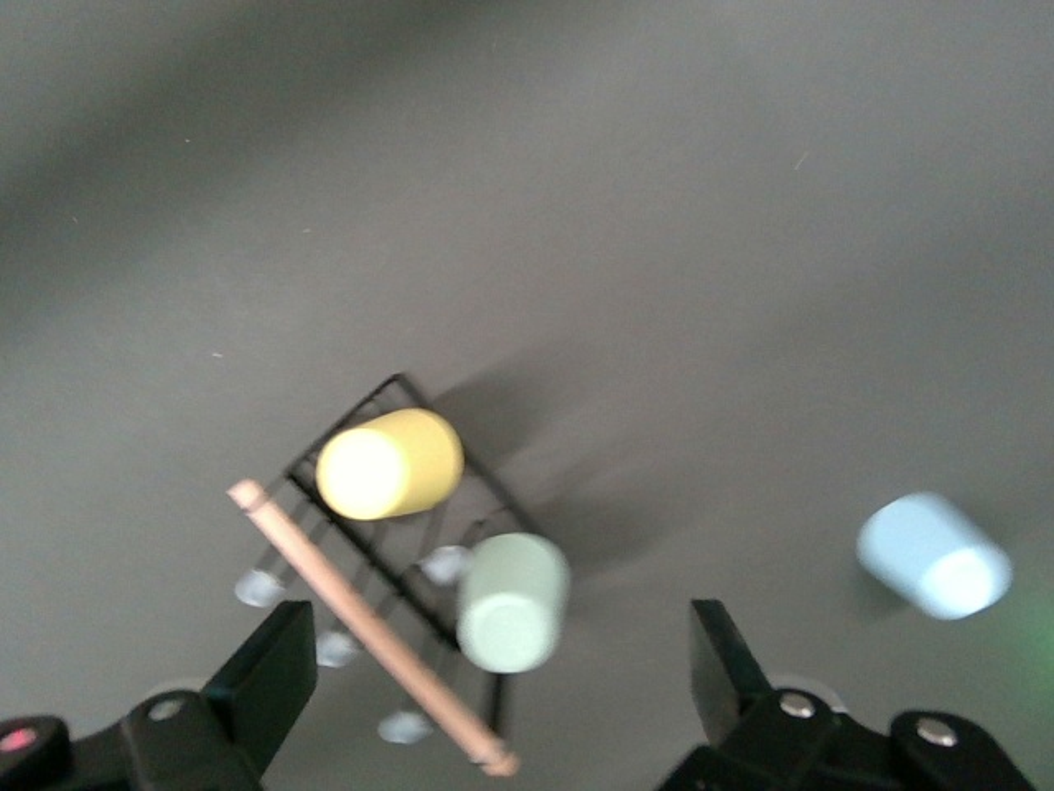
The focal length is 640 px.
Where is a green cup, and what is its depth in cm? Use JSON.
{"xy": [511, 600], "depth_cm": 40.2}
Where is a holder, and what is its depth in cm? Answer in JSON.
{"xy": [387, 544], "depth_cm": 56.5}
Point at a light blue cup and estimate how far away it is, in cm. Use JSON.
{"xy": [934, 557], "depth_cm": 47.8}
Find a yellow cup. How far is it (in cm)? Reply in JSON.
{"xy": [387, 463], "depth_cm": 39.2}
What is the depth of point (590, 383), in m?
0.53
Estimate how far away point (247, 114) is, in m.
0.48
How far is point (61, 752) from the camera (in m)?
0.10
